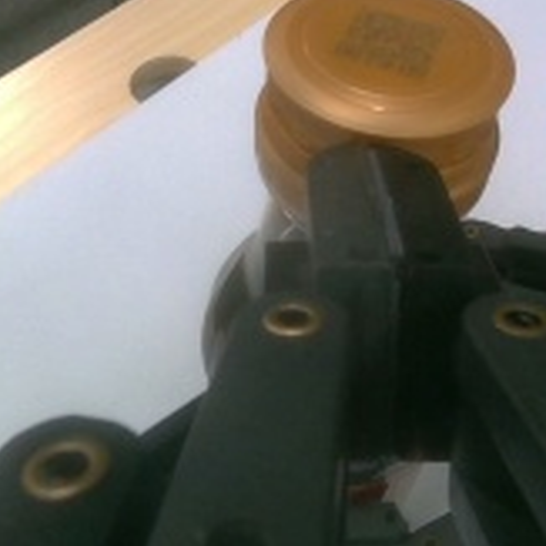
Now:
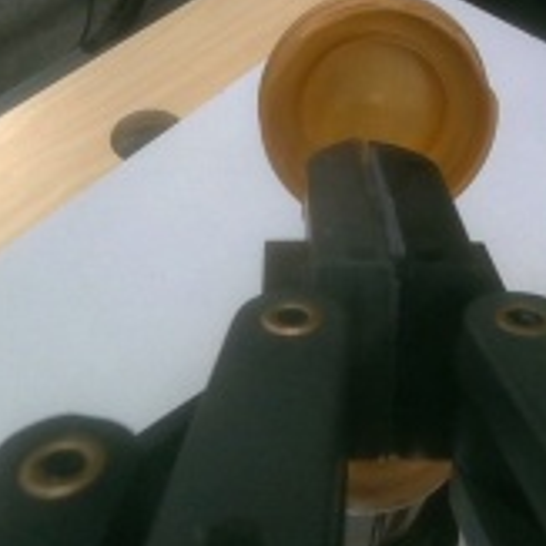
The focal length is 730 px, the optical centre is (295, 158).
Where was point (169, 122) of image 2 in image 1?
[186, 67]
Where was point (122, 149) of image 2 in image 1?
[139, 93]
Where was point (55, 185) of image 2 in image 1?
[75, 129]
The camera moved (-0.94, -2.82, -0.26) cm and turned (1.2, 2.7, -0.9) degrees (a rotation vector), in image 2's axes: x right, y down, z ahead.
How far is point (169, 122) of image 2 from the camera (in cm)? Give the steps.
In image 1: (186, 67)
Lens distortion: small
Without the rotation = (186, 67) rotated by (-1.2, -2.7, 0.9) degrees = (152, 80)
Disparity in y = 80 - 122 = -42 px
Pixels from centre = 80 - 158 = -78 px
Depth = (focal length * move down - pixels from centre * move ahead) / disparity = (730 * (-2.82) - (-78) * (-0.26)) / (-42) = (-2058.6 - 20.28) / (-42) = -2078.88 / (-42) = 49.5 cm
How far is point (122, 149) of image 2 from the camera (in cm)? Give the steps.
In image 1: (139, 93)
Lens distortion: small
Without the rotation = (139, 93) rotated by (-1.2, -2.7, 0.9) degrees = (104, 105)
Disparity in y = 105 - 149 = -44 px
Pixels from centre = 105 - 158 = -53 px
Depth = (focal length * move down - pixels from centre * move ahead) / disparity = (730 * (-2.82) - (-53) * (-0.26)) / (-44) = (-2058.6 - 13.78) / (-44) = -2072.38 / (-44) = 47.1 cm
